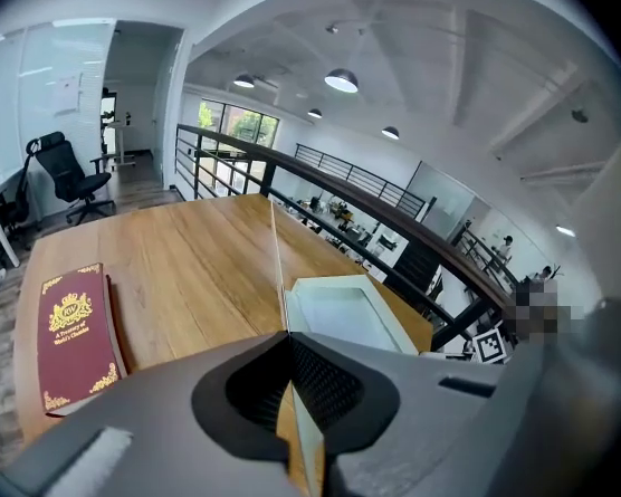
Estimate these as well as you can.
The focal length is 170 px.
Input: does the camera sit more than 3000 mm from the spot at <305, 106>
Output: Yes.
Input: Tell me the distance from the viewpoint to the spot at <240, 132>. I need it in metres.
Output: 5.086 m.
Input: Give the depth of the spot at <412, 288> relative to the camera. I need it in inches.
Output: 26.1 in.
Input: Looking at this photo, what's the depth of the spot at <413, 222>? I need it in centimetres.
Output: 61.1 cm.
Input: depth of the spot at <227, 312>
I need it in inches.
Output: 12.5 in.
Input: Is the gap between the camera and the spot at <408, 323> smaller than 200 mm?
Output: No.
